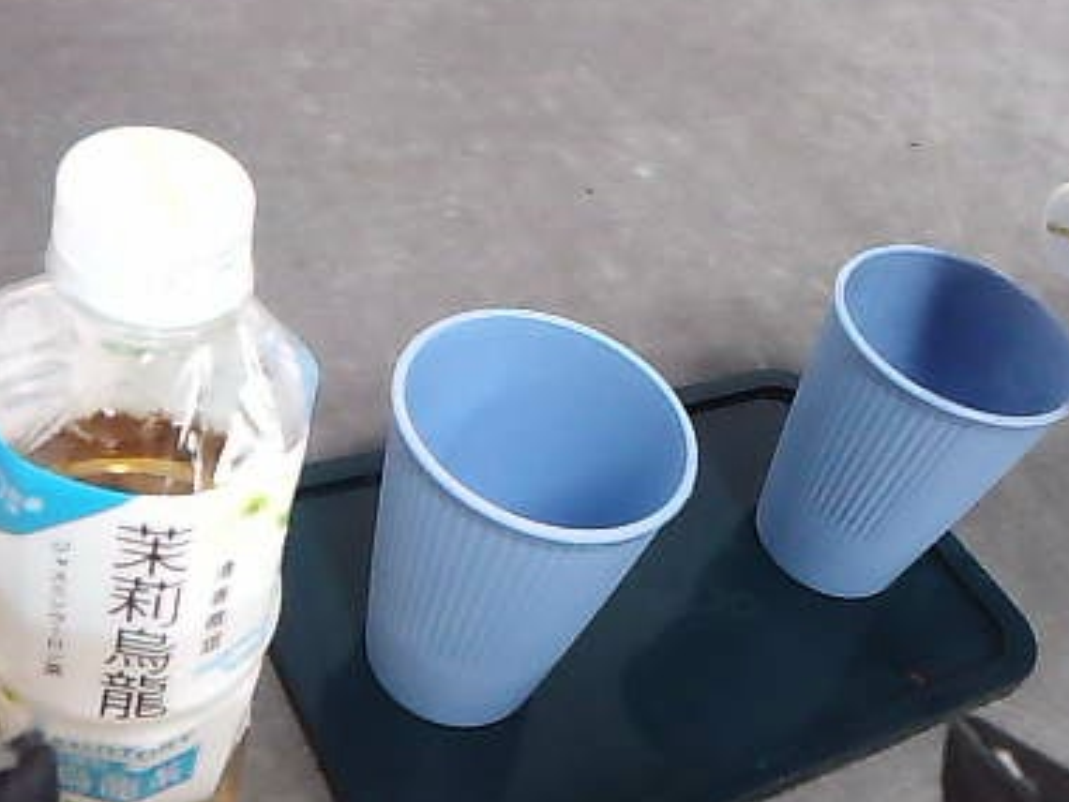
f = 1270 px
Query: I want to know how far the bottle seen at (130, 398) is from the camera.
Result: approx. 0.211 meters
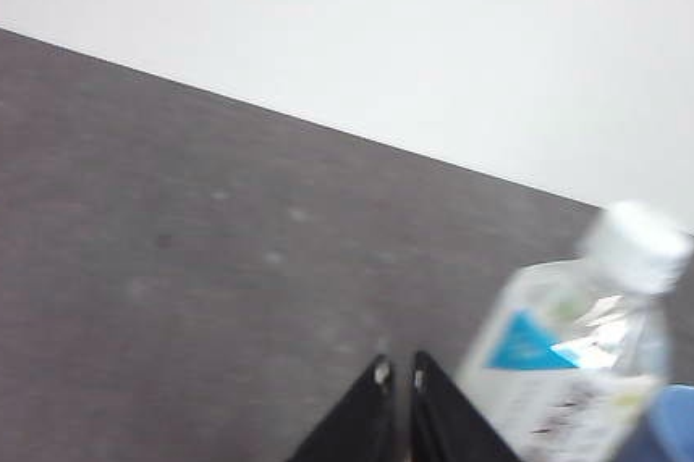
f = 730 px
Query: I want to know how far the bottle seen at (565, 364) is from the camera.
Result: approx. 0.243 meters
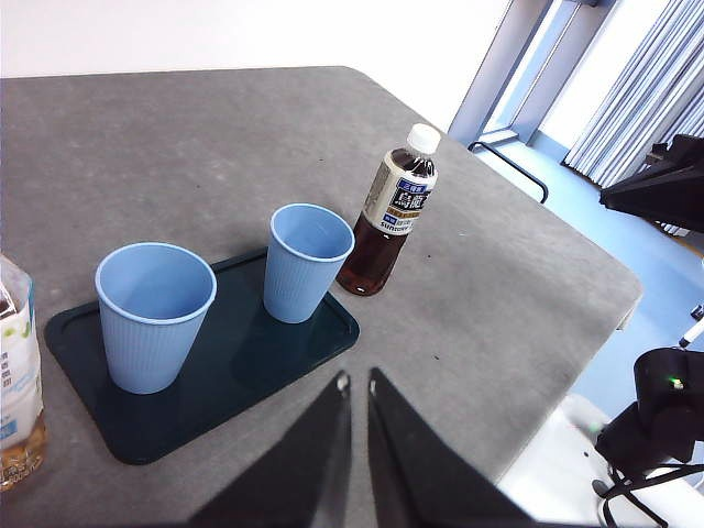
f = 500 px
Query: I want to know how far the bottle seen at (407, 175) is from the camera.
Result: approx. 0.501 meters
